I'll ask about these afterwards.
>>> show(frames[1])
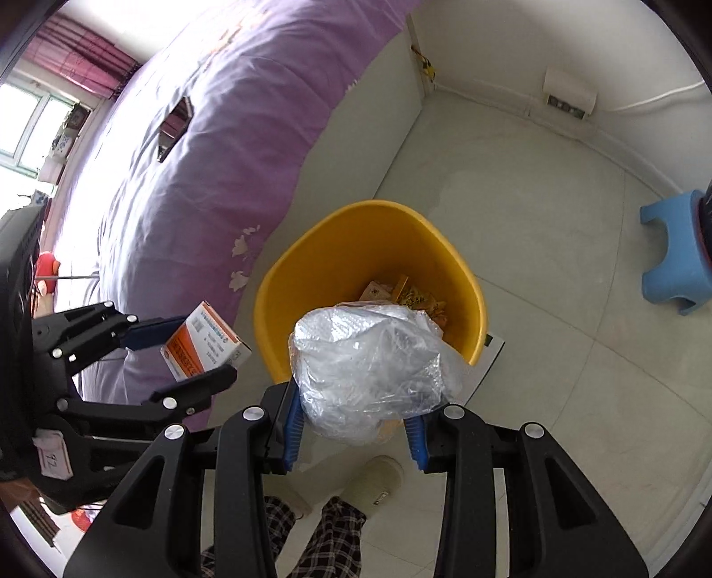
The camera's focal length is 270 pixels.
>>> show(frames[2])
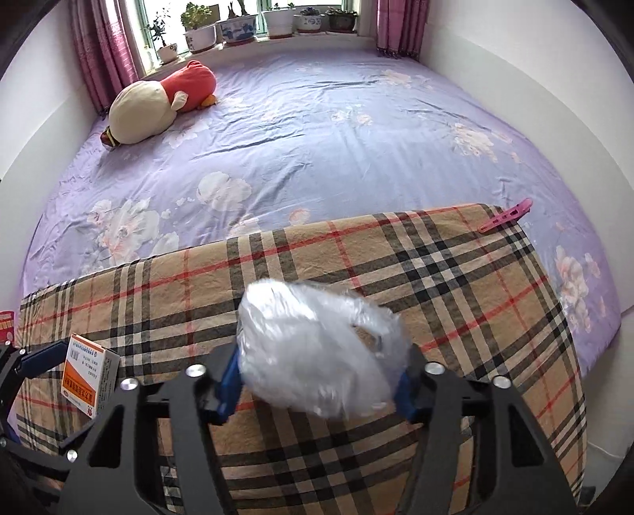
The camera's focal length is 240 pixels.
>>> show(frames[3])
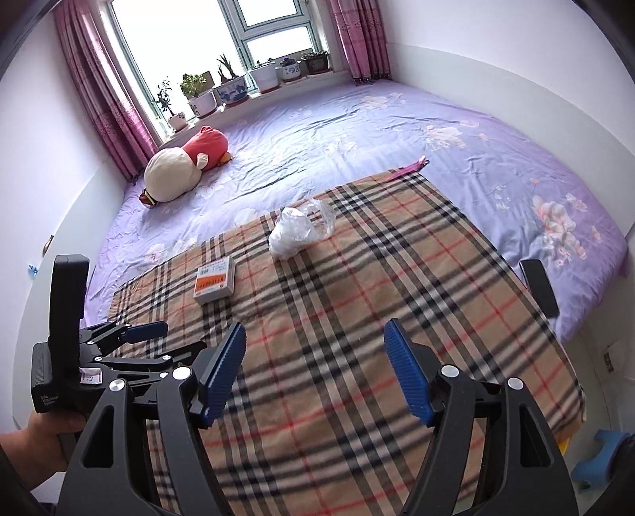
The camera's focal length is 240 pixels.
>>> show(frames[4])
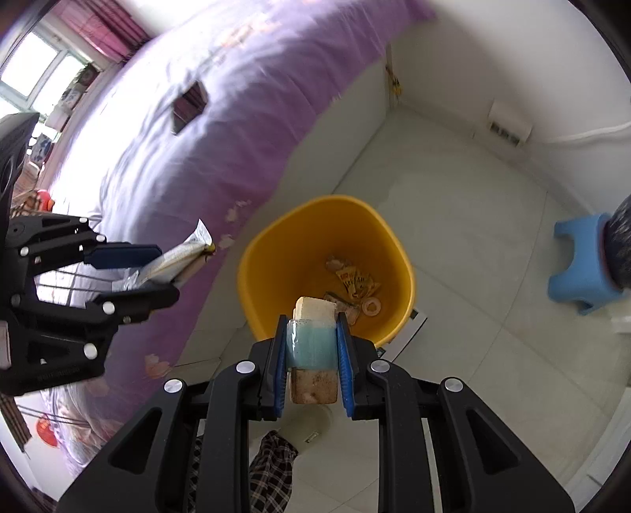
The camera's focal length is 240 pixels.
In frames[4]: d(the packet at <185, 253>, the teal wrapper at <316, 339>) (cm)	9.5
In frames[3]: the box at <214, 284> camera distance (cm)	26.3
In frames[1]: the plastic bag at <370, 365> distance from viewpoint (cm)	8.1
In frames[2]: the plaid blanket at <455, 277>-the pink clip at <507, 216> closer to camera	plaid blanket
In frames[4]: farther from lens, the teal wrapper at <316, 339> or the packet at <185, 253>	packet
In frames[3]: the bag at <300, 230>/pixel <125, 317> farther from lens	pixel <125, 317>
